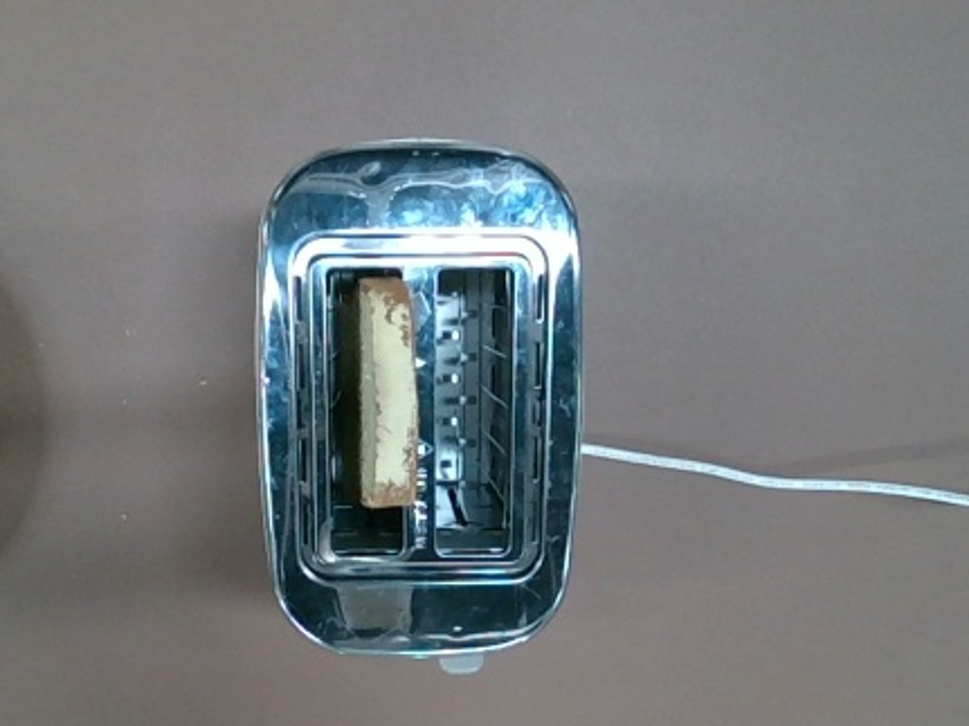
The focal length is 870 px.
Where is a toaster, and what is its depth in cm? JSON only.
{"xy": [426, 432], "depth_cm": 41.8}
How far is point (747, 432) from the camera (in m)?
0.60
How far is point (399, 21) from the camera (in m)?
0.55
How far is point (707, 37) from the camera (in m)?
0.56
